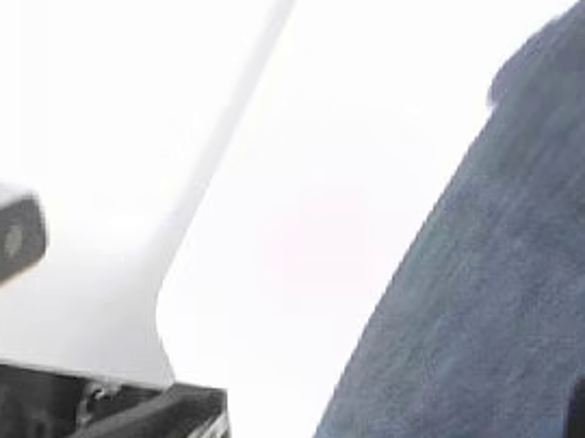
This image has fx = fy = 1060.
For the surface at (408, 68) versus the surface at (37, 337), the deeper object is the surface at (37, 337).
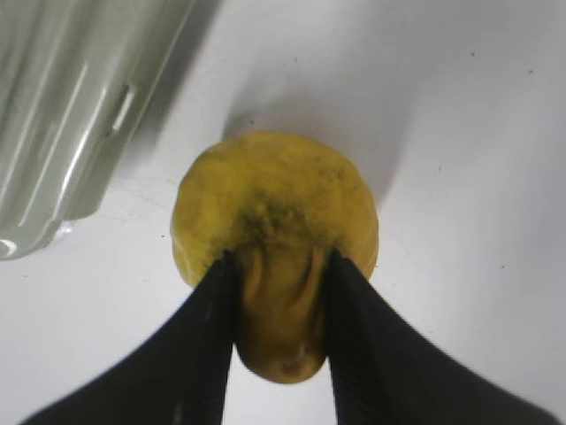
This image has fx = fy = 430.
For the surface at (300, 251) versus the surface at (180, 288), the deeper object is the surface at (180, 288).
